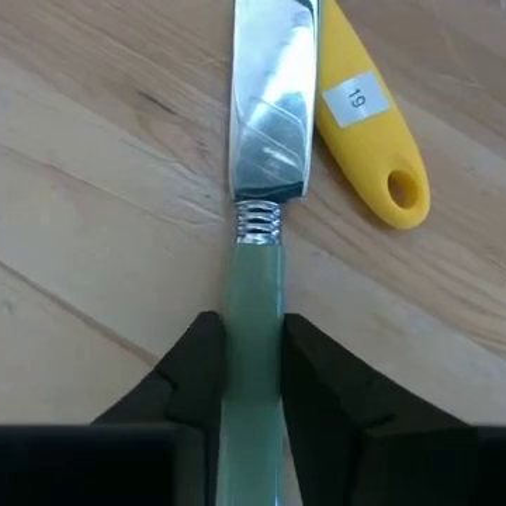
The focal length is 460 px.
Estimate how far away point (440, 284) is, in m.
0.113
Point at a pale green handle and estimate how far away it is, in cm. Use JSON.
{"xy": [250, 471], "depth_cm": 10.3}
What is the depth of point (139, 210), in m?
0.112
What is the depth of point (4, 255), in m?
0.111
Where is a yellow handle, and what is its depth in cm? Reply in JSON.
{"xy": [371, 145], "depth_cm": 10.3}
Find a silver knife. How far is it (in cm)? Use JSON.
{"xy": [274, 33], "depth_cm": 10.3}
